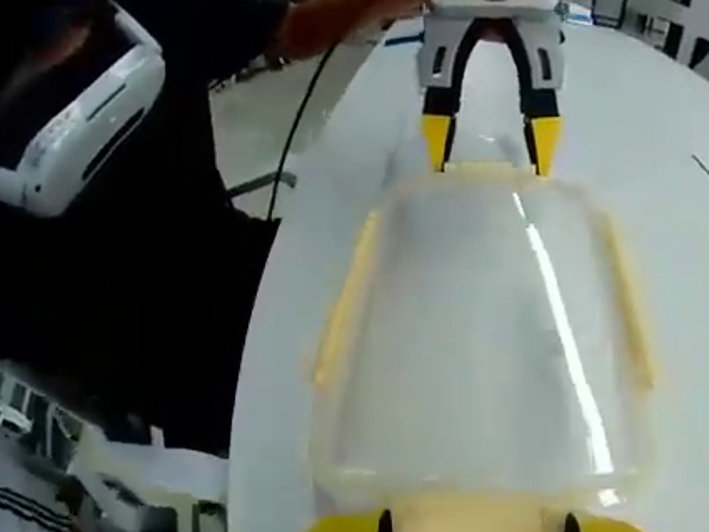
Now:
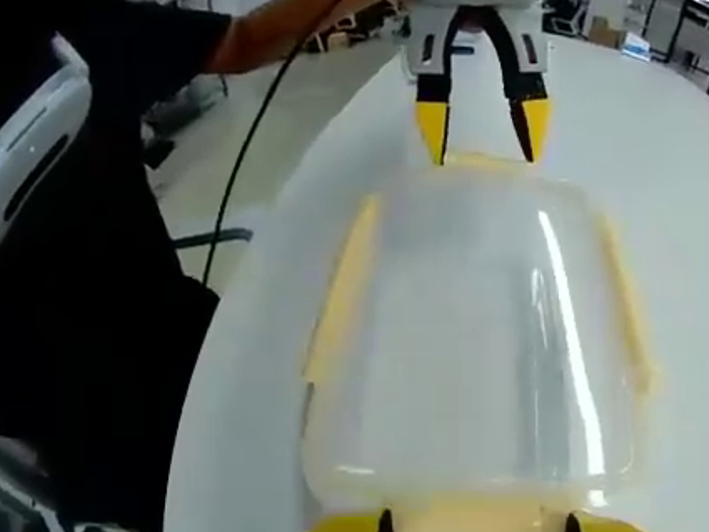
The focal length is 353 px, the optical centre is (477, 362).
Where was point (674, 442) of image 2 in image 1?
[612, 206]
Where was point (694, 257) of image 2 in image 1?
[617, 132]
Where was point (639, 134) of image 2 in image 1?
[576, 75]
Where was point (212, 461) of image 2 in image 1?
[303, 250]
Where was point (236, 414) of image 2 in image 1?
[321, 224]
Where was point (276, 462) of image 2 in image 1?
[354, 236]
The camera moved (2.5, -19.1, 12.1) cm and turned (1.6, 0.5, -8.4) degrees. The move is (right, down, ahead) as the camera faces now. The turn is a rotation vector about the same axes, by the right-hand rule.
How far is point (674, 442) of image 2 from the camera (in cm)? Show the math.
Same point in image 1: (612, 206)
Lens distortion: too large to triangulate
Estimated depth ≈ 21.5 cm
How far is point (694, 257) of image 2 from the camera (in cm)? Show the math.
Same point in image 1: (617, 132)
Lens distortion: too large to triangulate
Estimated depth ≈ 31.2 cm
